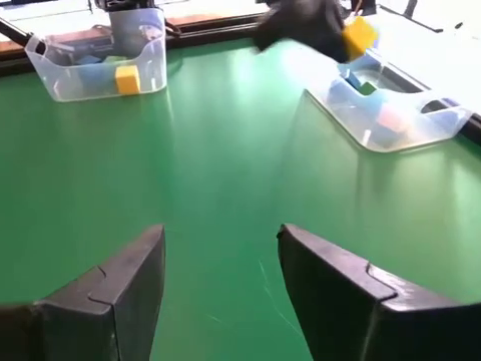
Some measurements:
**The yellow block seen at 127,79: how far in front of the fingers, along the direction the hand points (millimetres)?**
422 mm

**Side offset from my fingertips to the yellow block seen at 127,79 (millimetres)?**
116 mm to the left

